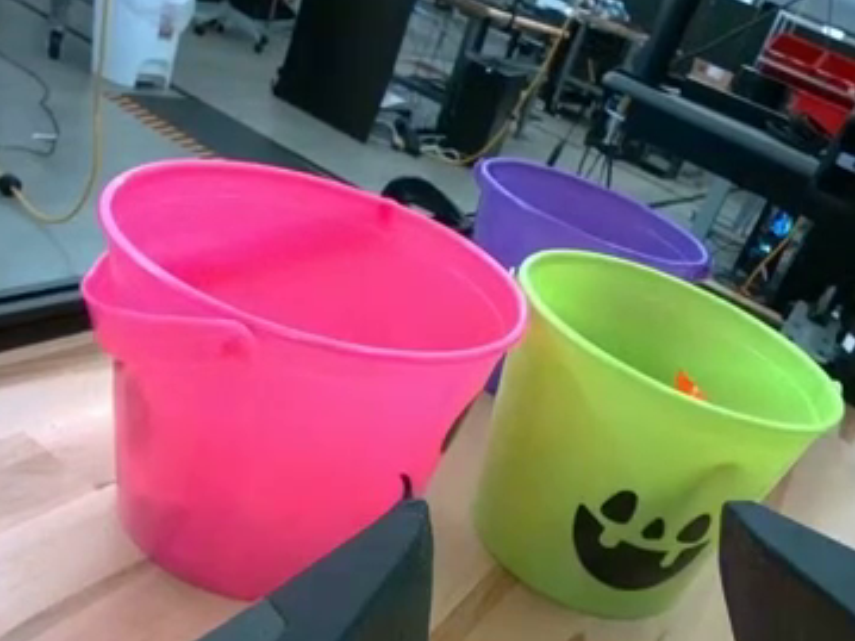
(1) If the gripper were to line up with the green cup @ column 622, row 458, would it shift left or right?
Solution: Right.
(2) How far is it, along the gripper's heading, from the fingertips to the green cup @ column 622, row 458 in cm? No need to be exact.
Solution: 16 cm.
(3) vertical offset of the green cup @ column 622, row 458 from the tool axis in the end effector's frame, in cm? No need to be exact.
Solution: Down 6 cm.
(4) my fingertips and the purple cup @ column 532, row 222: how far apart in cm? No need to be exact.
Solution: 32 cm.
